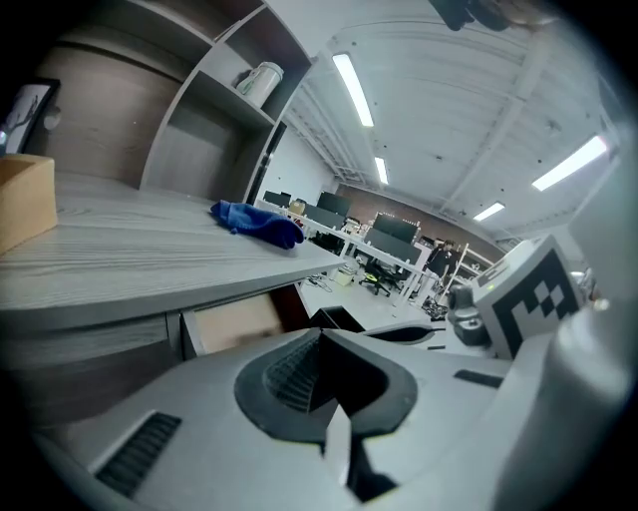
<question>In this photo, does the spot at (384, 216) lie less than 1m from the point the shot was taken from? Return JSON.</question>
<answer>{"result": false}</answer>
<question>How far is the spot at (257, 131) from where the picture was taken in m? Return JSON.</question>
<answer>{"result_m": 0.36}</answer>
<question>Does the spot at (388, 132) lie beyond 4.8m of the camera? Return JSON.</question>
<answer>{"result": false}</answer>
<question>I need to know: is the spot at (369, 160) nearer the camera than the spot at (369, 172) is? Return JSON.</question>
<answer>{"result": true}</answer>
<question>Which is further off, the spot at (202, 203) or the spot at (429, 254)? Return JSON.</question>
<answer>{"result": "spot at (429, 254)"}</answer>
